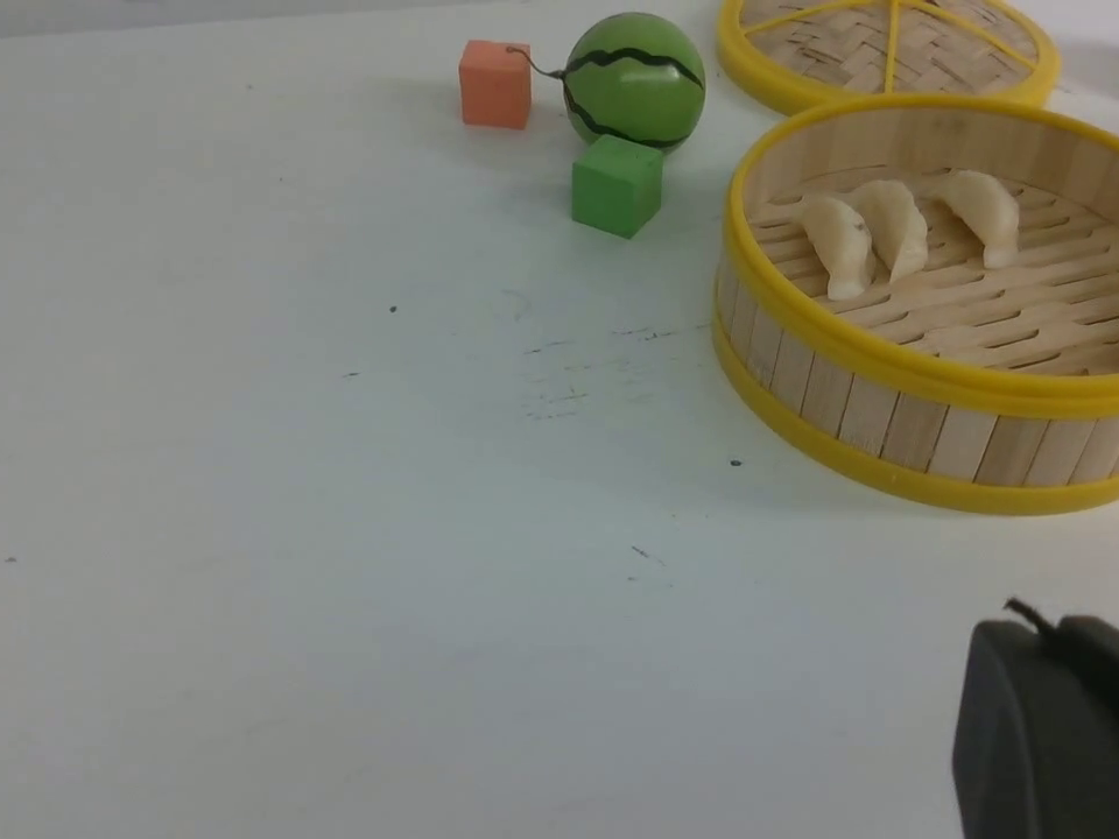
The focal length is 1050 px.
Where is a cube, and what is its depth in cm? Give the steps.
Location: (620, 167)
Edge pixels: (573, 173), (661, 199)
Apparent size = sqrt((661 - 573)**2 + (199 - 173)**2) = 92 px
Real size ~ 4.8 cm
Distance = focal length * real size / apparent size = 1050 * 4.8 / 92 = 54.8 cm
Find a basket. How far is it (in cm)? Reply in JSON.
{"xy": [993, 392], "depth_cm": 37.1}
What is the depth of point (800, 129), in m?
0.498
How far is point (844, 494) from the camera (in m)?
0.416
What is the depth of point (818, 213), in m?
0.475
